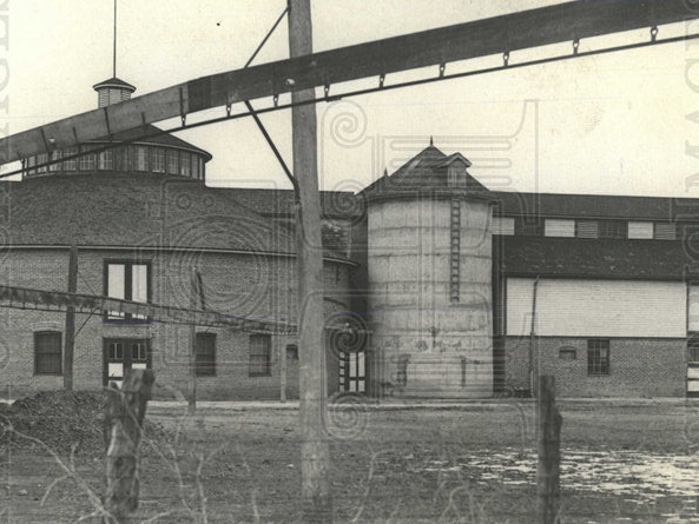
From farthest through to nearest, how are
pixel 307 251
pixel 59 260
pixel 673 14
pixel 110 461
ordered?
pixel 59 260, pixel 307 251, pixel 673 14, pixel 110 461

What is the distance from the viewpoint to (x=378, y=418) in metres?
26.3

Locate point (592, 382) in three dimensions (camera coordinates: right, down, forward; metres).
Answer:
(9.82, 4.86, 37.94)

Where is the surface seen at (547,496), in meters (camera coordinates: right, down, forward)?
(1.13, 1.33, 5.32)

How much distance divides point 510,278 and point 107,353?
52.6 feet

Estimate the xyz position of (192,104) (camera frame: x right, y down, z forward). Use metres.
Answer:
(-1.59, -1.60, 9.54)

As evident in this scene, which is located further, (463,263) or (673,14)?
(463,263)

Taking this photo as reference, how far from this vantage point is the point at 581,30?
729cm

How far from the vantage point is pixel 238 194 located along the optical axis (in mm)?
46686

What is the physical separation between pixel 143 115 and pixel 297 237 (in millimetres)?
2312

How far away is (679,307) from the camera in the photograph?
39.1 meters

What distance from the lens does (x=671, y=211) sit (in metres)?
47.3

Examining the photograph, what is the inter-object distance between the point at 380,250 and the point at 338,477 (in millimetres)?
23954

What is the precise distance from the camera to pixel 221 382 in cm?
3334

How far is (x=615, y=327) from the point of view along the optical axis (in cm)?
3840

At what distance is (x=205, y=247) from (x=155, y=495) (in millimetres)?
22116

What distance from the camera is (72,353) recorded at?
2748 centimetres

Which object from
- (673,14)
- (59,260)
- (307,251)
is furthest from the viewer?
(59,260)

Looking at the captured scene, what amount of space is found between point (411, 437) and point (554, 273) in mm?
19211

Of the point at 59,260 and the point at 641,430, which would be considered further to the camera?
the point at 59,260

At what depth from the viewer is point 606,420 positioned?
2566 centimetres

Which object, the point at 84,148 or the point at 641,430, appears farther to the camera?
the point at 84,148

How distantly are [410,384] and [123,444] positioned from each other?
3051 cm
